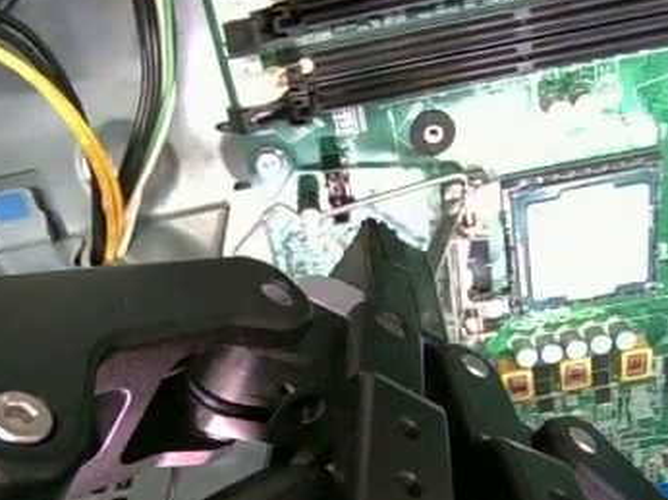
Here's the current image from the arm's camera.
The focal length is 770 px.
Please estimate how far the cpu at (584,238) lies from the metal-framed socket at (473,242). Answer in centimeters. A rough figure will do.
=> 3 cm.
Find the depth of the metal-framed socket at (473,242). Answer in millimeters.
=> 214 mm.
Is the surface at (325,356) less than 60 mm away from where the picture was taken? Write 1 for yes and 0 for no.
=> 0
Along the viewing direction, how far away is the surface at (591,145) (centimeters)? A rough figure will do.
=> 21 cm.
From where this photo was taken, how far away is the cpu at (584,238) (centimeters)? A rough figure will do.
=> 21 cm.
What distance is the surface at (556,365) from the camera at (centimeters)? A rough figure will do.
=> 23 cm.
